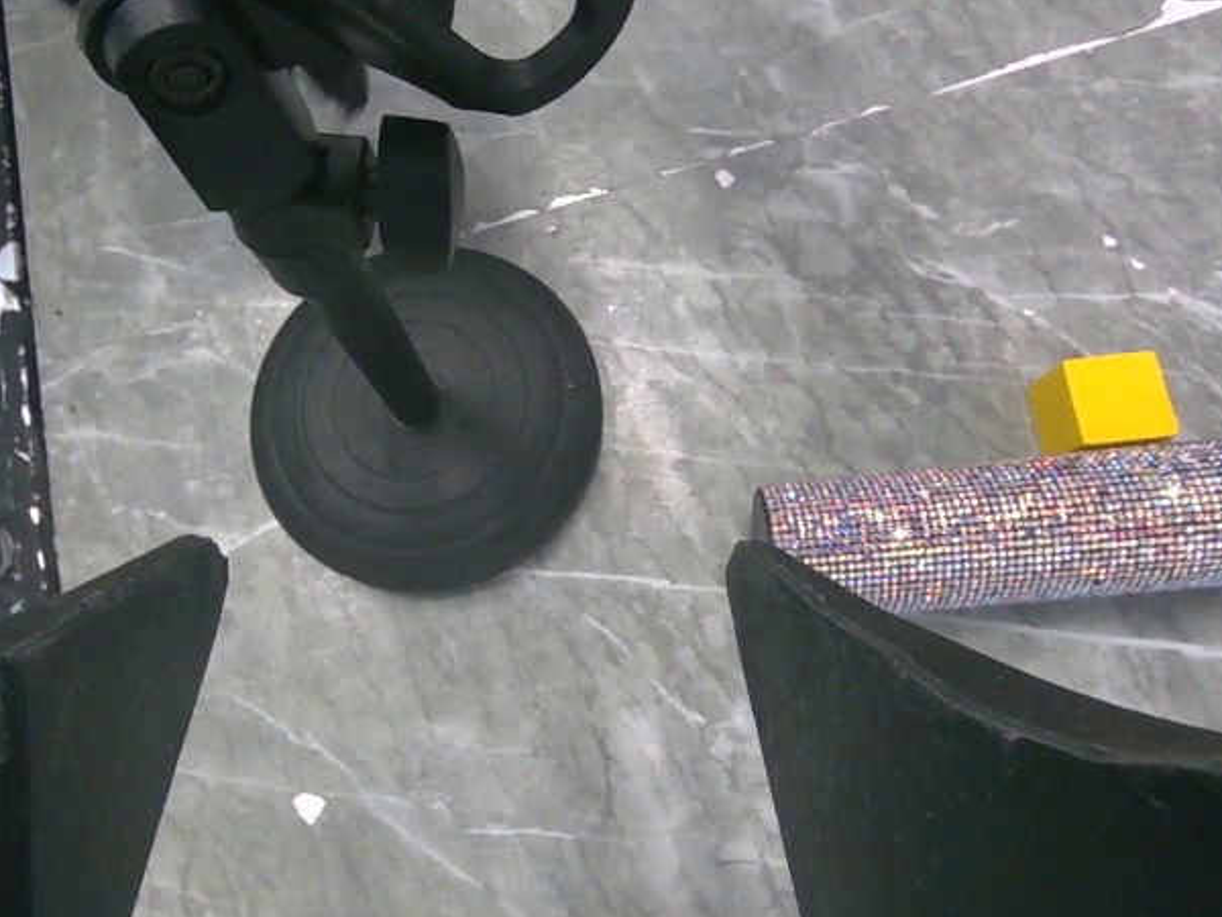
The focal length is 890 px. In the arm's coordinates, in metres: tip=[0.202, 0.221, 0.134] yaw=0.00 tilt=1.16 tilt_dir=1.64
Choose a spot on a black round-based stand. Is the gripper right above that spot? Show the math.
Black round-based stand: pixel (418, 506)
Where the gripper would land: (549, 623)
Gap right in the picture: about -0.038 m
Gap up in the picture: about 0.034 m
Picture right, in the arm's axes = (cos(yaw), sin(yaw)) = (cos(0.00), sin(0.00)) = (1.000, 0.000)
Picture up, in the arm's axes = (-sin(yaw), cos(yaw)) = (0.000, 1.000)
Move = gap right * picture right + gap up * picture up = -0.038 * (1.000, 0.000) + 0.034 * (0.000, 1.000) = (-0.038, 0.034) m
Target = tip + move = (0.202, 0.221) + (-0.038, 0.034) = (0.164, 0.255) m
Distance to move = sqrt((-0.038)^2 + 0.034^2) = 0.051 m
Lined up (within 0.02 m)? 0.051 >= 0.02, so no
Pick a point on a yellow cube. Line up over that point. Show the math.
Yellow cube: pixel (1100, 398)
Where the gripper would land: (549, 623)
Gap right in the picture: about 0.156 m
Gap up in the picture: about 0.057 m
Picture right, in the arm's axes = (cos(yaw), sin(yaw)) = (cos(0.00), sin(0.00)) = (1.000, 0.000)
Picture up, in the arm's axes = (-sin(yaw), cos(yaw)) = (0.000, 1.000)
Move = gap right * picture right + gap up * picture up = 0.156 * (1.000, 0.000) + 0.057 * (0.000, 1.000) = (0.156, 0.057) m
Target = tip + move = (0.202, 0.221) + (0.156, 0.057) = (0.358, 0.278) m
Distance to move = sqrt(0.156^2 + 0.057^2) = 0.166 m
Lined up already (within 0.02 m)? 0.166 >= 0.02, so no
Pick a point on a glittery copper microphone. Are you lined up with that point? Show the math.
Glittery copper microphone: pixel (1214, 512)
Where the gripper would land: (549, 623)
Gap right in the picture: about 0.170 m
Gap up in the picture: about 0.021 m
Picture right, in the arm's axes = (cos(yaw), sin(yaw)) = (cos(0.00), sin(0.00)) = (1.000, 0.000)
Picture up, in the arm's axes = (-sin(yaw), cos(yaw)) = (0.000, 1.000)
Move = gap right * picture right + gap up * picture up = 0.170 * (1.000, 0.000) + 0.021 * (0.000, 1.000) = (0.170, 0.021) m
Target = tip + move = (0.202, 0.221) + (0.170, 0.021) = (0.372, 0.242) m
Distance to move = sqrt(0.170^2 + 0.021^2) = 0.171 m
Lined up (within 0.02 m)? 0.171 >= 0.02, so no
